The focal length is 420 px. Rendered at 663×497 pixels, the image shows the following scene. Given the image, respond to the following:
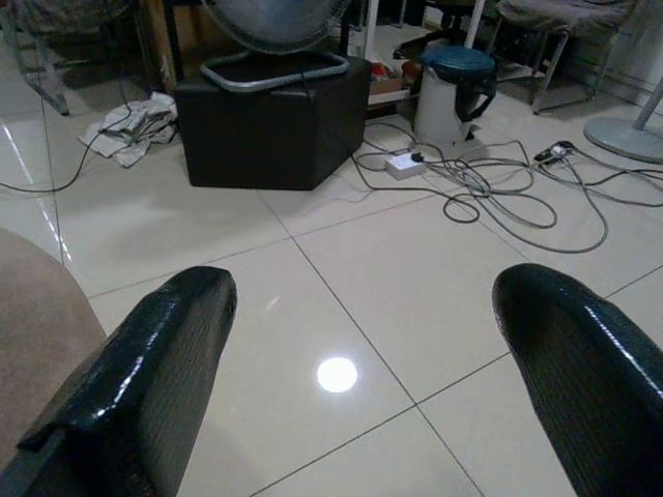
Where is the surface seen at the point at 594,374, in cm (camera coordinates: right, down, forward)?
(4.2, 2.0, 6.9)

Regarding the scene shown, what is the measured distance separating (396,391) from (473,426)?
0.16 m

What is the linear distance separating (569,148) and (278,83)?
45.78 inches

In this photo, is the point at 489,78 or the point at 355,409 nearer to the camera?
the point at 355,409

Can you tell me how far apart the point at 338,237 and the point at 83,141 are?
966 mm

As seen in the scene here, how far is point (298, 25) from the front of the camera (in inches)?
43.86

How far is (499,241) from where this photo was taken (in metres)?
1.23

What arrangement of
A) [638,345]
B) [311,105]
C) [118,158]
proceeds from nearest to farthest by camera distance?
1. [638,345]
2. [311,105]
3. [118,158]

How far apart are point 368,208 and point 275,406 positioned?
682mm

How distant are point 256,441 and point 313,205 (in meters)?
0.71

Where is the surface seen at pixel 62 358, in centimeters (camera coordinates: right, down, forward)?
(-28.1, 11.3, 43.7)

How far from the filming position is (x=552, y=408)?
81mm

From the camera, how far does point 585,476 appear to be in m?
0.07

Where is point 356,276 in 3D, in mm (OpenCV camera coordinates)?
(54, 71, 1078)

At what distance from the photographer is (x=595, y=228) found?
1313 mm

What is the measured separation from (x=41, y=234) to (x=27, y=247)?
0.65 metres

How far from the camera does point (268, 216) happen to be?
1.24 metres

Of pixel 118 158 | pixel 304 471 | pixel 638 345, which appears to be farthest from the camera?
pixel 118 158

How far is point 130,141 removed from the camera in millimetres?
1423

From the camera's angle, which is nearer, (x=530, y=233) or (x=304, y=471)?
(x=304, y=471)

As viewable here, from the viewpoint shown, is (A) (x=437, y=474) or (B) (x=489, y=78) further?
(B) (x=489, y=78)

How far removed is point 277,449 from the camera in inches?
29.76

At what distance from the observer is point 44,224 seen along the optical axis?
1148 millimetres
